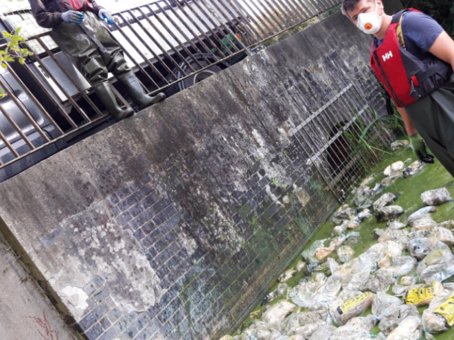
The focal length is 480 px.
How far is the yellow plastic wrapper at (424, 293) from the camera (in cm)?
287.7
